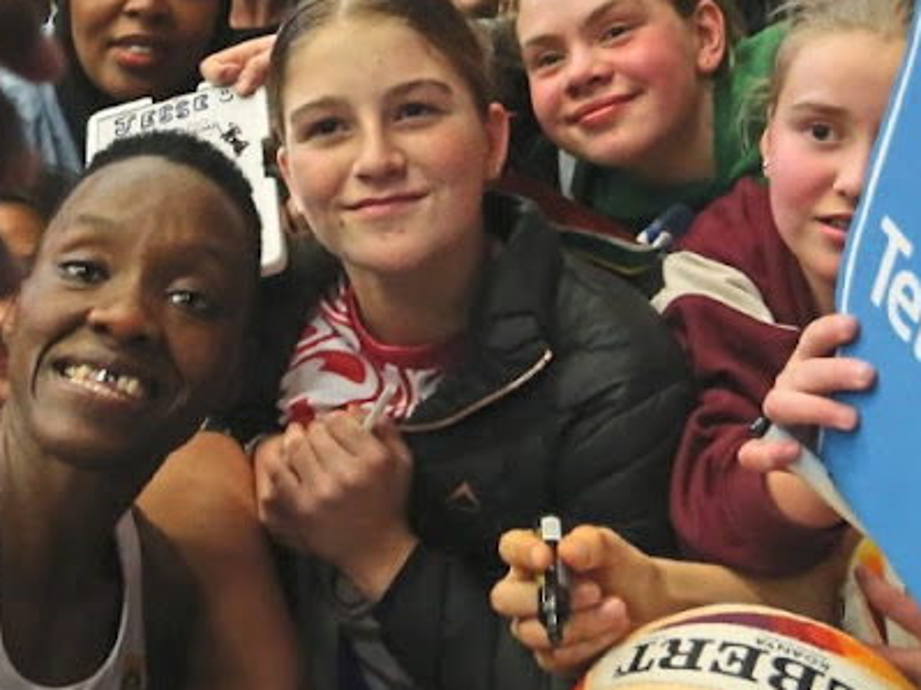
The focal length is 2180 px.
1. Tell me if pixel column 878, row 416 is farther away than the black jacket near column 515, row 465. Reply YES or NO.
NO
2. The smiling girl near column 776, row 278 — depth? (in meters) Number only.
1.72
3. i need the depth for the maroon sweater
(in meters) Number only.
1.67
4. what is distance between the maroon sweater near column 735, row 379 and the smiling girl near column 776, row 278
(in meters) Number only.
0.10
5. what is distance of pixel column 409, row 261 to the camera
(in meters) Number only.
1.75
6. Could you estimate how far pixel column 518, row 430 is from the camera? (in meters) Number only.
1.70
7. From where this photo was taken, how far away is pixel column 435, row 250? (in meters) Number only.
1.76
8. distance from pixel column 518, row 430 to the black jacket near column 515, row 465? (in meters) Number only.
0.03
